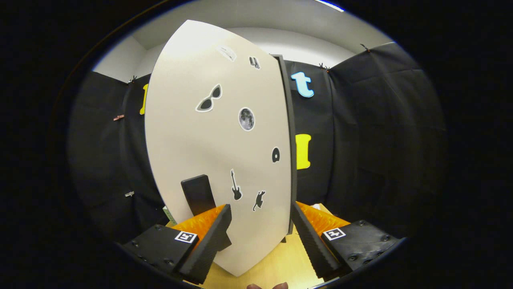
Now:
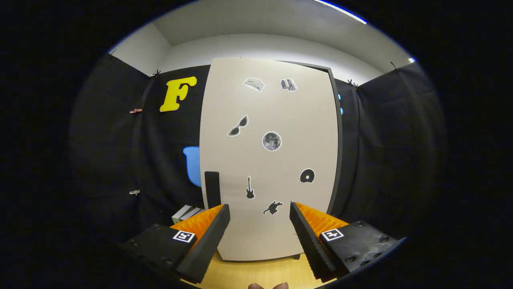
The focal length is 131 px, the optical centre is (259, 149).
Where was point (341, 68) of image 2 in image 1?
[314, 53]
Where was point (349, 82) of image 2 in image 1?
[320, 65]
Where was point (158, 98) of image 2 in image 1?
[137, 102]
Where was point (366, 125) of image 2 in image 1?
[340, 105]
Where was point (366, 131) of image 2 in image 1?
[340, 111]
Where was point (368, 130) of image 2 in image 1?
[343, 109]
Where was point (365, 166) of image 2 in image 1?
[344, 145]
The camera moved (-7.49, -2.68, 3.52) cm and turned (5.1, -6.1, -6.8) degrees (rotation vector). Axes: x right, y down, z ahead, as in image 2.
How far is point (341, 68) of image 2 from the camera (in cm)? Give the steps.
In image 1: (314, 53)
Lens distortion: too large to triangulate
Depth ≈ 91.4 cm
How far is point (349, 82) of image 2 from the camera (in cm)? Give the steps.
In image 1: (320, 65)
Lens distortion: too large to triangulate
Depth ≈ 89.6 cm
